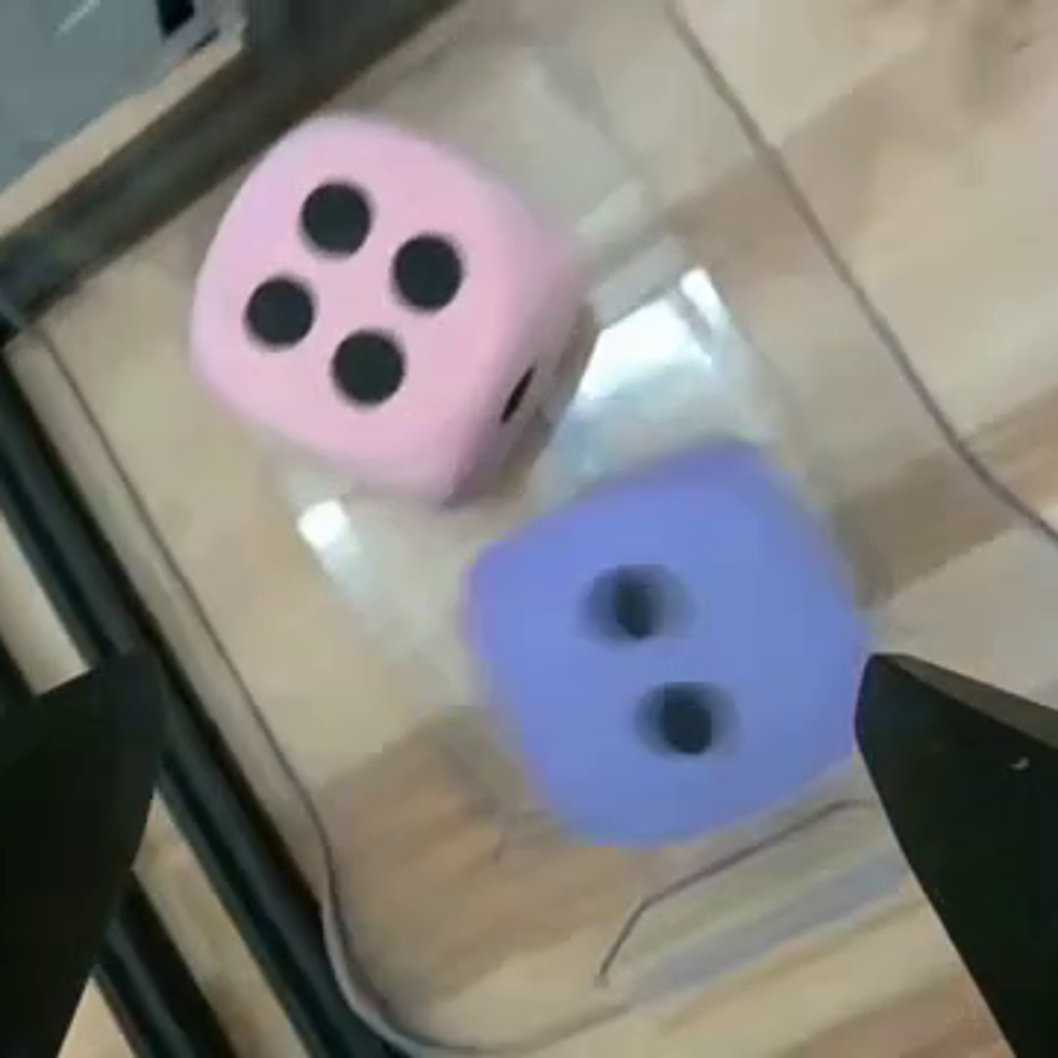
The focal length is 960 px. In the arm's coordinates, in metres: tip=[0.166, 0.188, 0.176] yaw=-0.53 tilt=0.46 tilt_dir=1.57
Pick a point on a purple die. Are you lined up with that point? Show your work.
Purple die: at (665, 648)
Where the gripper would land: (598, 644)
Gap right in the picture ~ 0.014 m
Gap up in the picture ~ -0.001 m
Picture right, in the arm's axes = (cos(yaw), sin(yaw)) = (cos(-0.53), sin(-0.53)) = (0.863, -0.506)
Picture up, in the arm's axes = (-sin(yaw), cos(yaw)) = (0.506, 0.863)
Move = gap right * picture right + gap up * picture up = 0.014 * (0.863, -0.506) + (-0.001) * (0.506, 0.863) = (0.012, -0.008) m
New position = tip + move = (0.166, 0.188) + (0.012, -0.008) = (0.178, 0.180) m
Length of the move = sqrt(0.012**2 + (-0.008)**2) = 0.014 m
Lined up (within 0.02 m)? 0.014 < 0.02, so yes
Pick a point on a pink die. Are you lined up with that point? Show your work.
Pink die: at (386, 268)
Where the gripper would land: (598, 644)
Gap right in the picture ~ -0.045 m
Gap up in the picture ~ 0.085 m
Picture right, in the arm's axes = (cos(yaw), sin(yaw)) = (cos(-0.53), sin(-0.53)) = (0.863, -0.506)
Picture up, in the arm's axes = (-sin(yaw), cos(yaw)) = (0.506, 0.863)
Move = gap right * picture right + gap up * picture up = -0.045 * (0.863, -0.506) + 0.085 * (0.506, 0.863) = (0.004, 0.096) m
New position = tip + move = (0.166, 0.188) + (0.004, 0.096) = (0.170, 0.284) m
Length of the move = sqrt(0.004**2 + 0.096**2) = 0.096 m
Lined up (within 0.02 m)? 0.096 >= 0.02, so no
